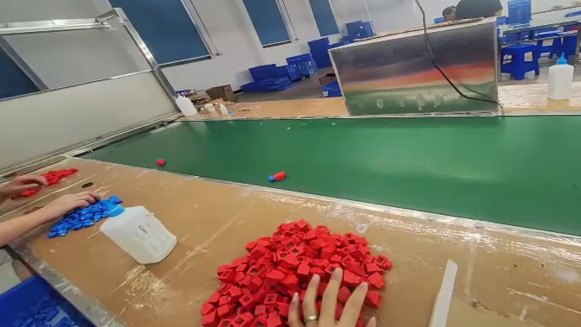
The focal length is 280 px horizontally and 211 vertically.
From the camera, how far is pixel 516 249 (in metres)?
0.422

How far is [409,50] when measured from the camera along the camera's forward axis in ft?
2.755

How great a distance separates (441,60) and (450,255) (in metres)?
0.777

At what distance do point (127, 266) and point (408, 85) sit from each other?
107.3cm

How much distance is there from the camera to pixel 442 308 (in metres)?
0.391

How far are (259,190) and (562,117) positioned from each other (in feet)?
4.205

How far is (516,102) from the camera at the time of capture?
2.902 ft

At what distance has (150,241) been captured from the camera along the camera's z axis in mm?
686

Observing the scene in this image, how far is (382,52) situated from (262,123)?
2.877 feet

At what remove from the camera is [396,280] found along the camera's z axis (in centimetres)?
45.4

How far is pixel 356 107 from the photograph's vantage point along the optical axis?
115.2 centimetres

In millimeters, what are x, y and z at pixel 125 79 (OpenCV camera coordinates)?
(-2005, -1391, 3605)

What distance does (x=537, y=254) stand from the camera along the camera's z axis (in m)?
0.405

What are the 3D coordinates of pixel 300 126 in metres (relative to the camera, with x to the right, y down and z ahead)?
(0.053, -0.241, 1.337)

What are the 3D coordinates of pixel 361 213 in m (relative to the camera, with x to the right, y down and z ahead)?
(0.158, 0.143, 0.619)

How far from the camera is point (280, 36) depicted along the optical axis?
24.032 feet

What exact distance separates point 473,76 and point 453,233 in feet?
2.335
